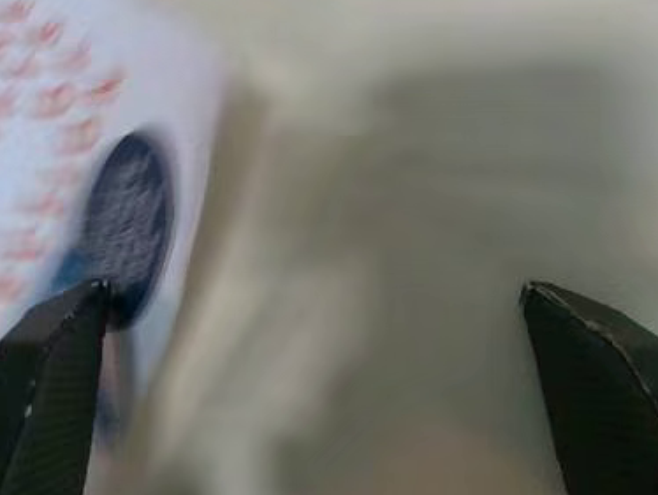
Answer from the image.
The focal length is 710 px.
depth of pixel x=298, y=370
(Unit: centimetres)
About 11.8 centimetres.

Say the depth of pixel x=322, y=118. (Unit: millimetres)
About 127 millimetres.

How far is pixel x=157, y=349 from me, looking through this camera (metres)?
About 0.106 metres.

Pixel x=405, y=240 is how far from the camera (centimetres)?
About 11.7 centimetres.

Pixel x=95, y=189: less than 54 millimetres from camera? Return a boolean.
False

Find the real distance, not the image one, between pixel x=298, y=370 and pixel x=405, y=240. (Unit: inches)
About 1.1 inches.

